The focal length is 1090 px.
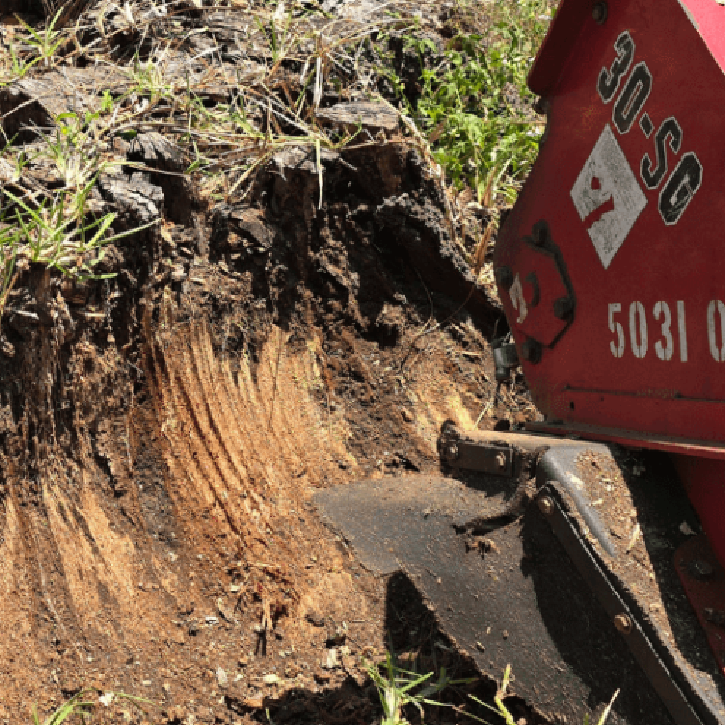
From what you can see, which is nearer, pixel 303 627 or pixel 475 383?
pixel 303 627

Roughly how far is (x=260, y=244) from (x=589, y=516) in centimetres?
141

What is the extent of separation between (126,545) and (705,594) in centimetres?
144

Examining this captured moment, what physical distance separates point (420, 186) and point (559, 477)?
1486 mm

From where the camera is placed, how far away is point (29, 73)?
11.4ft

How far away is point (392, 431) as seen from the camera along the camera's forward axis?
3.42m

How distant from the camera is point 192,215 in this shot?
3.27m

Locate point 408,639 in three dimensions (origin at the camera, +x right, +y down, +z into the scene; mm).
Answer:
(110, 701, 2917)

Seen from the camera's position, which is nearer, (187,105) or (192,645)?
(192,645)

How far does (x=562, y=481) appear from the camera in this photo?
2.41 metres

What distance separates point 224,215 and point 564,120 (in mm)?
1061

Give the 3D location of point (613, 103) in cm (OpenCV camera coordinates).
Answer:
(59, -62, 261)

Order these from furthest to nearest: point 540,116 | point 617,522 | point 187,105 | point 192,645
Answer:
point 540,116 > point 187,105 > point 192,645 > point 617,522

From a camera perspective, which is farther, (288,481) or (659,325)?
(288,481)

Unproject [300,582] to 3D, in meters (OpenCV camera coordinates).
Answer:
(-0.17, 0.58, 3.00)

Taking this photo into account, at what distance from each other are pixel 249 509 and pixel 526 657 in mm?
928

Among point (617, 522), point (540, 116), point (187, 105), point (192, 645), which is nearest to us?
point (617, 522)

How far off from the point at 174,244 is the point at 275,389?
0.54m

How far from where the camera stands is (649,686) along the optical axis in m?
2.26

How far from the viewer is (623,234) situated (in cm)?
255

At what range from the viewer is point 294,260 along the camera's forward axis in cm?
345

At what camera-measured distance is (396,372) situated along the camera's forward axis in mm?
3515

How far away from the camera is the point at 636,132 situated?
2518 mm
